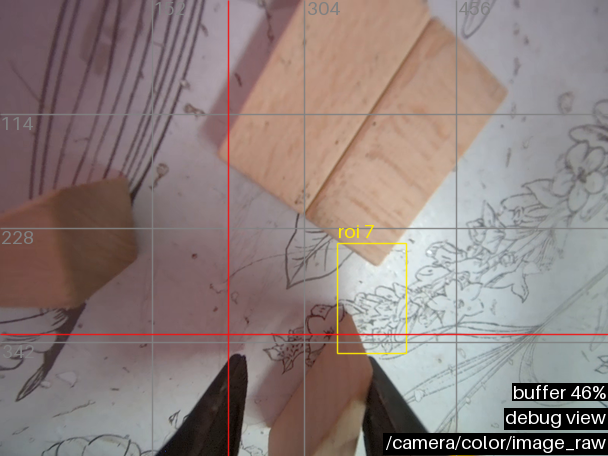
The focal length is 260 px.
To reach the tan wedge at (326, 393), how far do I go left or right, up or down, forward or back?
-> right 0.3 in, down 0.1 in, back 0.2 in
